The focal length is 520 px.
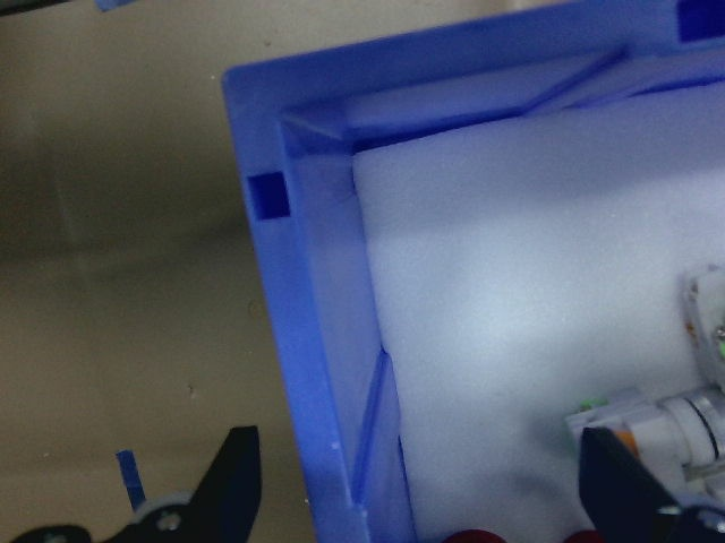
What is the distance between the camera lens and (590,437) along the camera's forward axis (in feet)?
0.44

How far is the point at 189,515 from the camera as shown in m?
0.11

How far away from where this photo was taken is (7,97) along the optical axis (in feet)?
0.84

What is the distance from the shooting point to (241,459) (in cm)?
12.6

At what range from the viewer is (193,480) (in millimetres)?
275

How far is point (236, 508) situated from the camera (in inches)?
4.74

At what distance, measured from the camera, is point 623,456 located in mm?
123

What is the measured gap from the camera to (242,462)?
127 mm

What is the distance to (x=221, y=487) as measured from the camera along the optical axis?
0.371 feet
